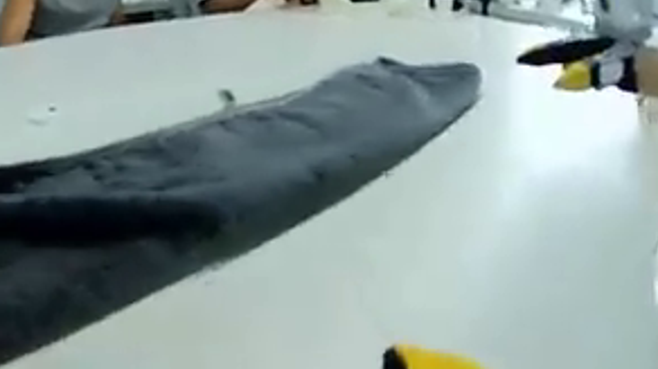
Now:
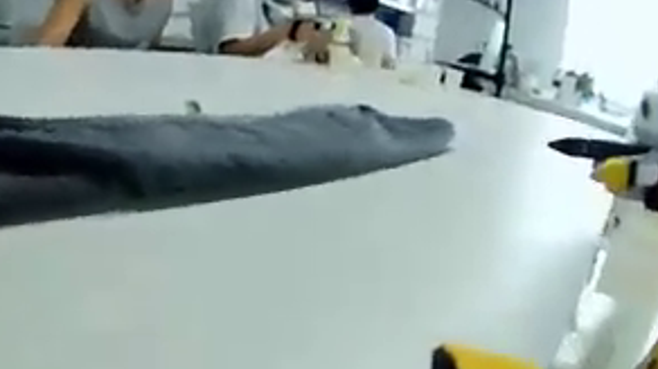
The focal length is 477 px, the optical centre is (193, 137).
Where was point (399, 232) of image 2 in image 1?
[487, 219]
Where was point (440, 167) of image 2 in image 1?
[484, 122]
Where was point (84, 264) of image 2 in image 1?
[205, 352]
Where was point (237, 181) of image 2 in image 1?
[316, 192]
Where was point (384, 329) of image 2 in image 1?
[520, 347]
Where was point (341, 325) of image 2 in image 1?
[483, 354]
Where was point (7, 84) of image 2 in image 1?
[8, 100]
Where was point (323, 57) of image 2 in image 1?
out of view
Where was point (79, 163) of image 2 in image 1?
[154, 219]
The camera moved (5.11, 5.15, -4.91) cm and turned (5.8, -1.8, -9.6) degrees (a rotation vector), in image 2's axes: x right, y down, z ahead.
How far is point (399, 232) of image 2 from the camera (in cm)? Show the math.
In image 1: (487, 219)
Lens distortion: too large to triangulate
Estimated depth ≈ 32.3 cm
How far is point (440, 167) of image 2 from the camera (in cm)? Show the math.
In image 1: (484, 122)
Lens distortion: too large to triangulate
Estimated depth ≈ 51.3 cm
